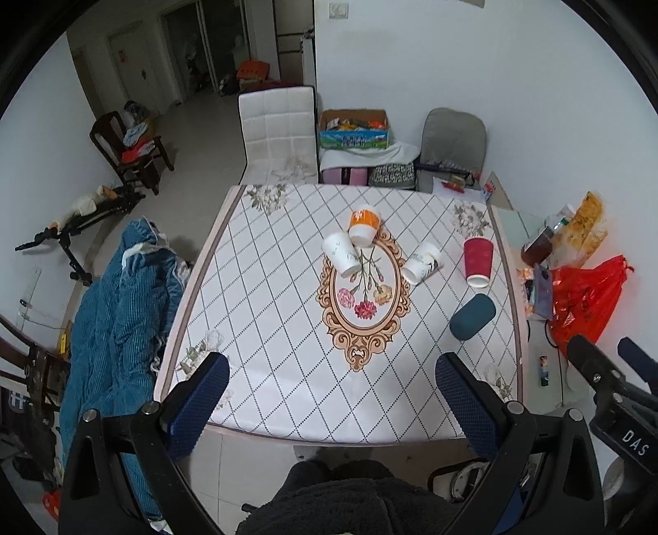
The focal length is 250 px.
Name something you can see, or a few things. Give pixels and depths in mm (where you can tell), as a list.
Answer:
- dark teal cup [471,316]: 477 mm
- blue garment [115,312]
- red cup [478,261]: 539 mm
- white printed cup [420,263]: 541 mm
- white chair [279,136]: 1166 mm
- orange-and-white cup [363,226]: 586 mm

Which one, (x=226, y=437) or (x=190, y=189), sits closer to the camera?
(x=226, y=437)

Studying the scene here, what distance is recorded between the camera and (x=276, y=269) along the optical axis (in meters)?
0.603

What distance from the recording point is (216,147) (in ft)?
7.198

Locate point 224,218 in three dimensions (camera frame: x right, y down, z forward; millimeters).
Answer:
(-319, -180, 690)

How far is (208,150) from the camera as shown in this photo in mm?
2163

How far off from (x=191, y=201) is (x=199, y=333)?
67.53 inches

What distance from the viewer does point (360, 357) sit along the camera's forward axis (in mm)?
500

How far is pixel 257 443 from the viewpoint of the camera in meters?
0.964

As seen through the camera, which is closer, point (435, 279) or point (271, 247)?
point (435, 279)

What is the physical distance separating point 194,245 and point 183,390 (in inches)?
69.13

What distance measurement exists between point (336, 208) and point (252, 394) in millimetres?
530

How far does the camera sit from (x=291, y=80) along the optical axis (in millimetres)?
2920

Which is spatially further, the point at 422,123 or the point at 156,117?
the point at 156,117

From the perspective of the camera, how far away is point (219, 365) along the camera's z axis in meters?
0.100

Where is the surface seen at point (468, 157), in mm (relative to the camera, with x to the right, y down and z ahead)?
(787, -696, 1169)

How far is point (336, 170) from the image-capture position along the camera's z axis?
119.5 cm

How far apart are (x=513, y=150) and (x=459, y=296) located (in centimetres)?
92.1
